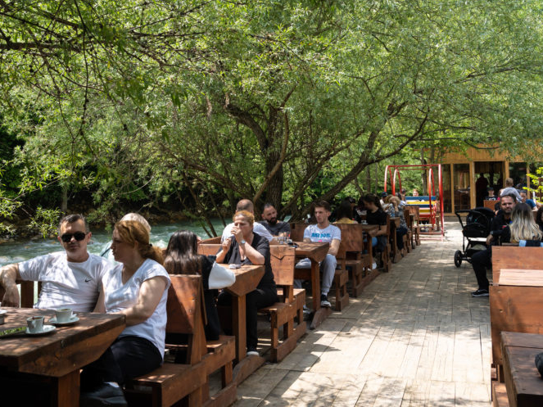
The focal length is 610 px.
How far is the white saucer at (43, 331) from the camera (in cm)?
287.9
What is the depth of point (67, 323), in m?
3.037
